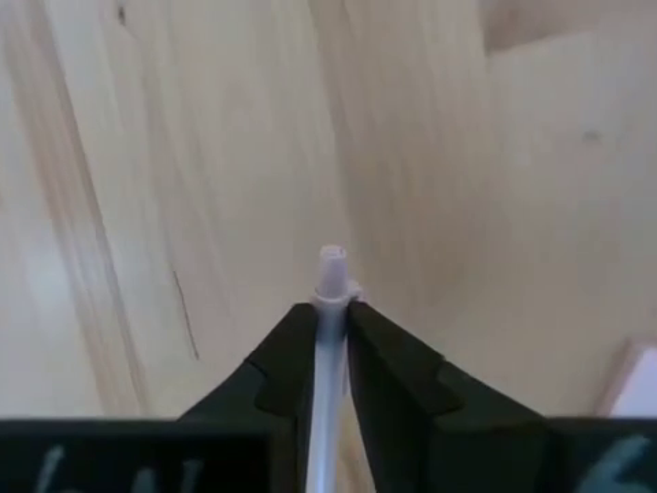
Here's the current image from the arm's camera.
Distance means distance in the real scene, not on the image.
need distance the spot at pixel [182, 343] to the spot at pixel [45, 389] -> 77 millimetres
From the camera, how far is the spot at pixel [214, 40]? -> 141 millimetres
Can you see whether the spot at pixel [559, 60] or the spot at pixel [397, 367] is farther from the camera? -> the spot at pixel [559, 60]
